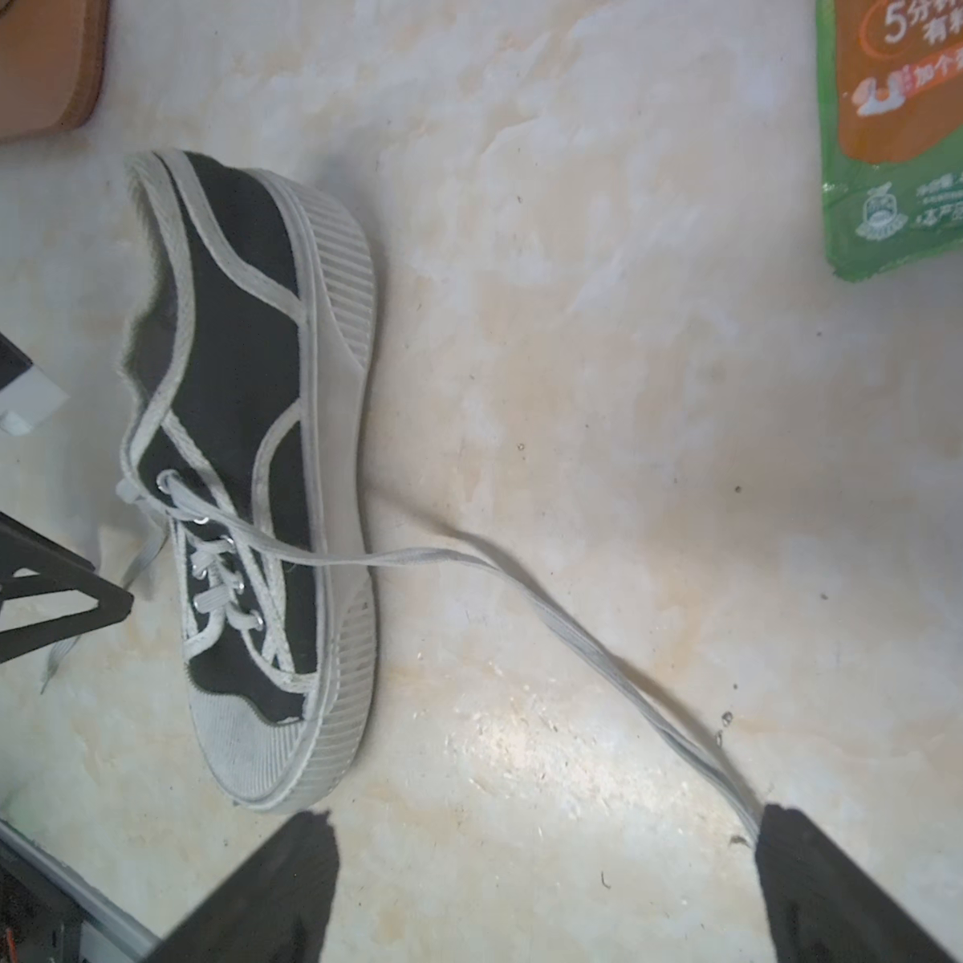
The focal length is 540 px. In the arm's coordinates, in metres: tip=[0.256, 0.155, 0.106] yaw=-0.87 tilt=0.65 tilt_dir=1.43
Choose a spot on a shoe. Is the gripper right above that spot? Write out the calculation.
Shoe: at (246, 363)
Where the gripper would land: (681, 677)
Gap right in the picture ≈ -0.139 m
Gap up in the picture ≈ 0.099 m
Picture right, in the arm's axes = (cos(yaw), sin(yaw)) = (cos(-0.87), sin(-0.87)) = (0.645, -0.764)
Picture up, in the arm's axes = (-sin(yaw), cos(yaw)) = (0.764, 0.645)
Move = gap right * picture right + gap up * picture up = -0.139 * (0.645, -0.764) + 0.099 * (0.764, 0.645) = (-0.014, 0.170) m
New position = tip + move = (0.256, 0.155) + (-0.014, 0.170) = (0.242, 0.325) m
Distance to move = sqrt((-0.014)^2 + 0.170^2) = 0.171 m
Lined up (within 0.02 m)? 0.171 >= 0.02, so no
